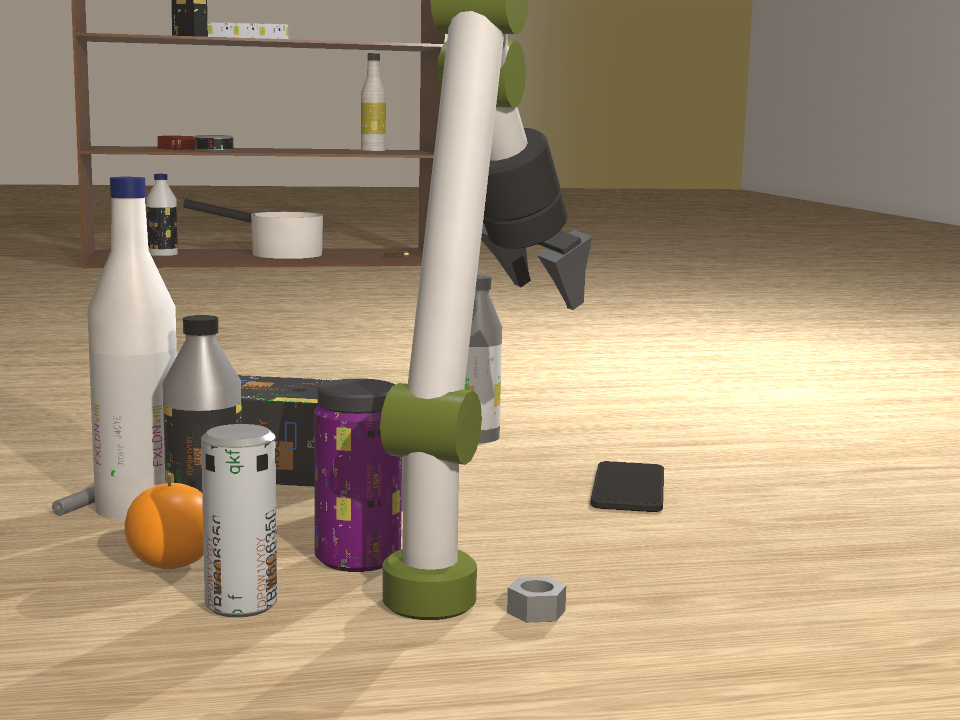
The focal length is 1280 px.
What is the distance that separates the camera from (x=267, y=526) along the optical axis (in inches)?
36.61

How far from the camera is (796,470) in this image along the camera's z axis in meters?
1.347

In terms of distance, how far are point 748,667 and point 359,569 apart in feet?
1.057

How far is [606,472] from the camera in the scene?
1295 mm

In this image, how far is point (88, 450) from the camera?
4.480 feet

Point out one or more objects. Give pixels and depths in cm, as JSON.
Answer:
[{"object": "bottle", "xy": [128, 358], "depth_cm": 111.5}, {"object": "nut", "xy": [536, 599], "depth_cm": 93.3}]

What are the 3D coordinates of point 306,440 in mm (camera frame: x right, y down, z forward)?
(-169, 78, 1245)

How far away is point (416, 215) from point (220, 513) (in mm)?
3409

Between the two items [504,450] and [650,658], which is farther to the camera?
[504,450]

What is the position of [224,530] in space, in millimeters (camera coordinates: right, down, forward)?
(-183, 122, 918)

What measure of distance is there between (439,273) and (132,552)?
36.8 cm

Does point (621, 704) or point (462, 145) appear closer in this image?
point (621, 704)

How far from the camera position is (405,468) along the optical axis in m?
0.938

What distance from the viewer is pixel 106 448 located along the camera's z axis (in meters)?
1.135

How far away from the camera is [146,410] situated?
1.129 meters

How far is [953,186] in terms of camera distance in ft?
14.276

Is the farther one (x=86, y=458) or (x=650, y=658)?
(x=86, y=458)

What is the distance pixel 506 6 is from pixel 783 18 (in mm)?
4970
